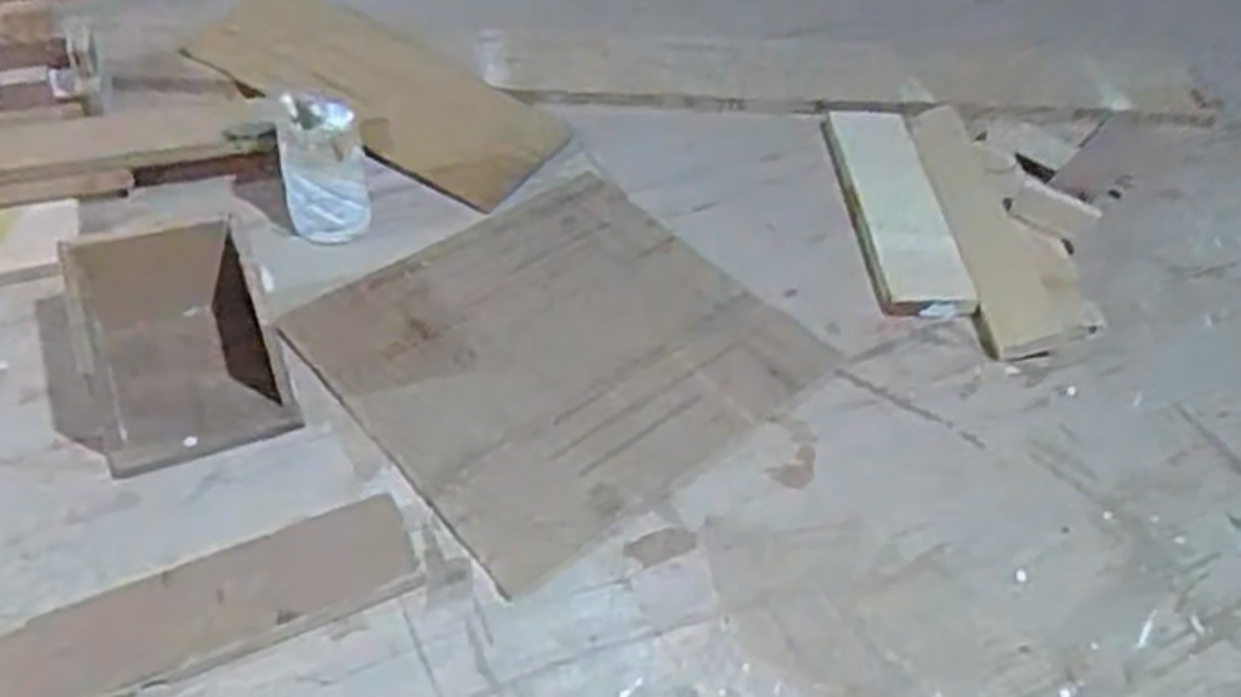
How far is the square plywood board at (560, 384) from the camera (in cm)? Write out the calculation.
Opposite edges: (281, 318), (835, 358)
Physical span ~ 41.4 cm
Apparent span = sqrt((835 - 281)**2 + (358 - 318)**2) = 555 px
Focal length ~ 1060 px
Distance = focal length * physical span / apparent span = 1060 * 41.4 / 555 = 79.1 cm
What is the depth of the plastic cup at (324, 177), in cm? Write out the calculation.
Opposite edges: (310, 93), (331, 244)
Physical span ~ 12.1 cm
Apparent span = sqrt((331 - 310)**2 + (244 - 93)**2) = 152 px
Distance = focal length * physical span / apparent span = 1060 * 12.1 / 152 = 84.4 cm
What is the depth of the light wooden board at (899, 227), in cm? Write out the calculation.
Opposite edges: (865, 111), (934, 318)
Physical span ~ 19.1 cm
Apparent span = sqrt((934 - 865)**2 + (318 - 111)**2) = 218 px
Distance = focal length * physical span / apparent span = 1060 * 19.1 / 218 = 92.9 cm
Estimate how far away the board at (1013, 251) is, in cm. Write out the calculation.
Opposite edges: (934, 108), (1050, 348)
Physical span ~ 23.1 cm
Apparent span = sqrt((1050 - 934)**2 + (348 - 108)**2) = 267 px
Distance = focal length * physical span / apparent span = 1060 * 23.1 / 267 = 91.7 cm
